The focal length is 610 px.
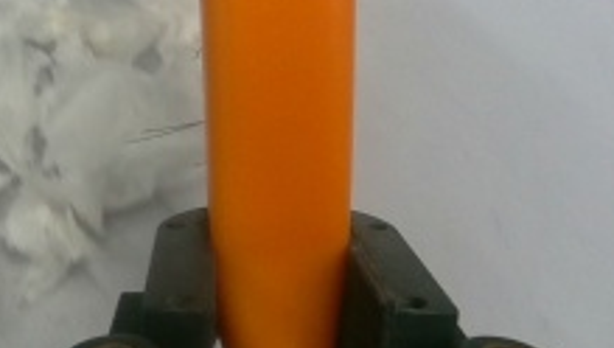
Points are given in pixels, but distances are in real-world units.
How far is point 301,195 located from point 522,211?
15.3 centimetres

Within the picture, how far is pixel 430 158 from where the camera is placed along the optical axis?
225 millimetres

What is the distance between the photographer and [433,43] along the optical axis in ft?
0.81

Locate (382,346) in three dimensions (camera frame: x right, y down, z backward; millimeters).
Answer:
(9, 22, -78)

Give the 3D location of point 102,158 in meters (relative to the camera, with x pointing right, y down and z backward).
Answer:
(-0.070, -0.006, -0.202)

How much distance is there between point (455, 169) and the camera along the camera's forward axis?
0.23m

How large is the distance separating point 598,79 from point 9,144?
21.8 cm

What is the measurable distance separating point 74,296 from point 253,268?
4.57 inches

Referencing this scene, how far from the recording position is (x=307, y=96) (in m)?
0.09

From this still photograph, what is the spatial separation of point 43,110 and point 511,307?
0.565ft

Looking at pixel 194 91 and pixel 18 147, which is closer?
pixel 18 147

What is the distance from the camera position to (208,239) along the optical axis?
9.6 cm

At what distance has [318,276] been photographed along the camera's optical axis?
0.301ft

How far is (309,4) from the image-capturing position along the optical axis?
0.09 meters

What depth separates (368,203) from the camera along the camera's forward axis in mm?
214

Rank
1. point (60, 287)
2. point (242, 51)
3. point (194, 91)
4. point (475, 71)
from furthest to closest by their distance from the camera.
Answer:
point (475, 71) > point (194, 91) > point (60, 287) > point (242, 51)

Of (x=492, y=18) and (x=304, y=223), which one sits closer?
(x=304, y=223)

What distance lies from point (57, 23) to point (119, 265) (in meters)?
0.10

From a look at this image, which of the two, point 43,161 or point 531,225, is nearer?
point 43,161

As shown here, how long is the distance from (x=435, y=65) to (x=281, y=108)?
0.17 m

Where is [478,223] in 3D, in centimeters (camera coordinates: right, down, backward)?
(5.7, 1.7, -21.9)

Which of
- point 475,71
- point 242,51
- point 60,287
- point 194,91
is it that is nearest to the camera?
point 242,51

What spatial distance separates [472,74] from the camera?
243 mm
